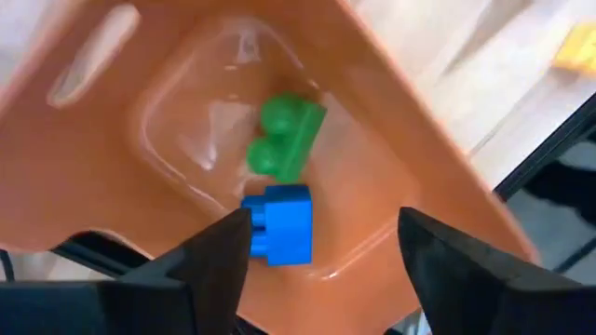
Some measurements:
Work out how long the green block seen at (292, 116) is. It comes to about 65 millimeters.
